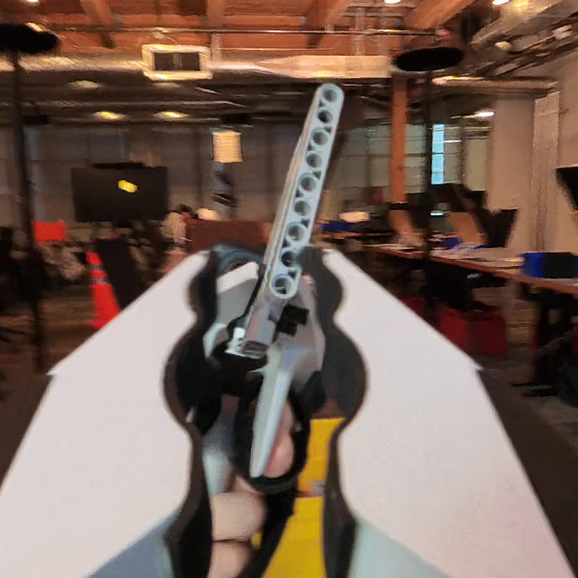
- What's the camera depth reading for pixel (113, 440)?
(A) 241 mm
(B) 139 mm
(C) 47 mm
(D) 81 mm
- D
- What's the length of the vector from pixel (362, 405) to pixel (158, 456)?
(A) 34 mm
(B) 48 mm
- A
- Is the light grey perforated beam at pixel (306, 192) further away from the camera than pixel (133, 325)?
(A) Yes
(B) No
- A
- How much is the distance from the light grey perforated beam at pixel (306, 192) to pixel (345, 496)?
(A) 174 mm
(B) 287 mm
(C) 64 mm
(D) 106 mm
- D
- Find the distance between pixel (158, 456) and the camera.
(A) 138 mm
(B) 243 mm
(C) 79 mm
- C
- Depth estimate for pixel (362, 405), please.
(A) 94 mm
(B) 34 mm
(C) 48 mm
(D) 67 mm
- A
